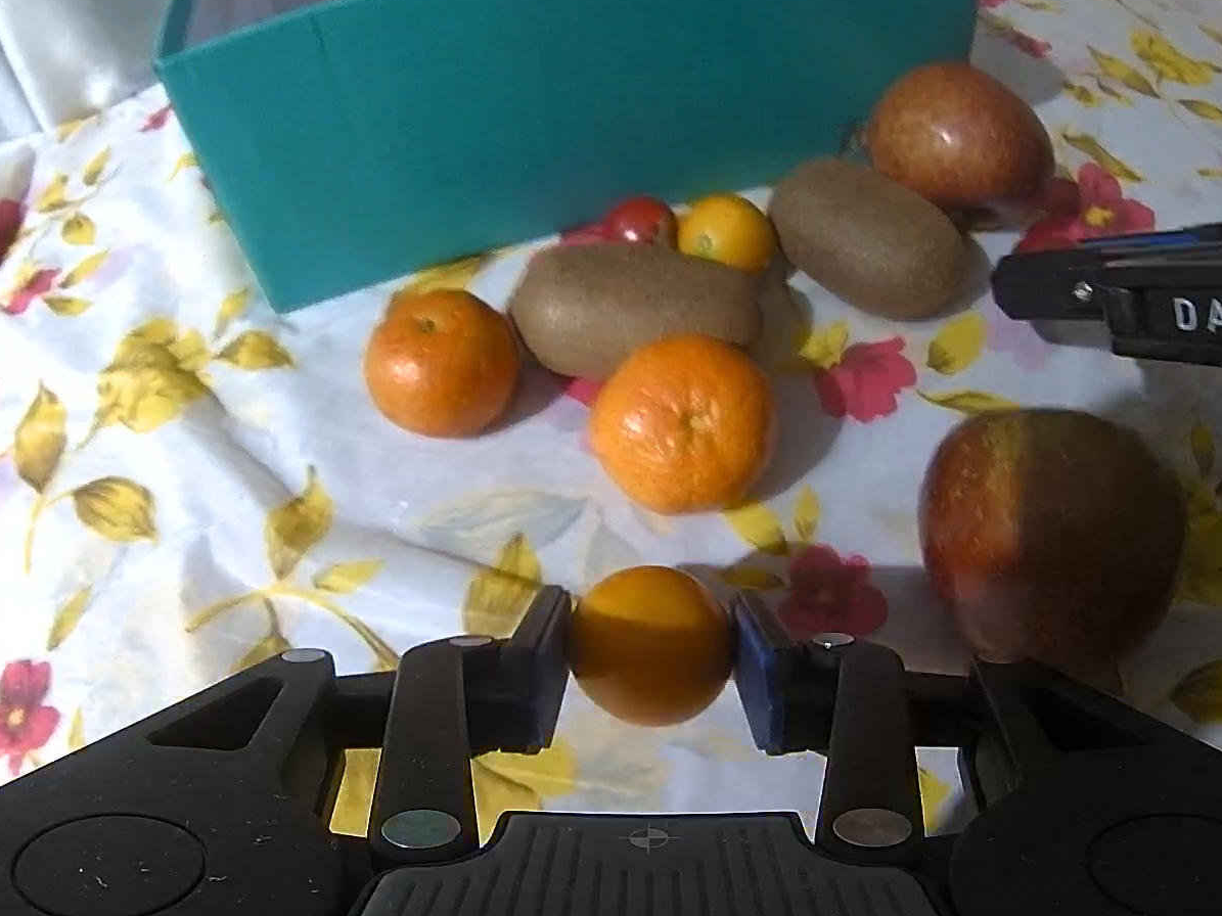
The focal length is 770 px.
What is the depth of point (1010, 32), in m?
0.375
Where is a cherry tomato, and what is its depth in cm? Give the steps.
Position in the image: (634, 220)
Endpoints: (605, 215), (677, 224)
Size in pixels = sqrt((677 - 605)^2 + (224 - 215)^2) = 73 px
Actual size: about 2.5 cm
Depth = focal length * actual size / size in pixels = 770 * 2.5 / 73 = 26.4 cm
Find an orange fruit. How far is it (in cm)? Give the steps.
Position in the image: (680, 427)
Endpoints: (634, 500), (736, 348)
Size in pixels = sqrt((736 - 634)^2 + (500 - 348)^2) = 183 px
Actual size: about 4.6 cm
Depth = focal length * actual size / size in pixels = 770 * 4.6 / 183 = 19.4 cm
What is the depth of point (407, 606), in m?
0.191
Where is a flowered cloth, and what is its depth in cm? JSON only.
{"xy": [106, 483], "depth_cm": 21.7}
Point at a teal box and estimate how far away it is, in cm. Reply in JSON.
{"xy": [413, 63], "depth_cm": 19.8}
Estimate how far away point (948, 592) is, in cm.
15.6
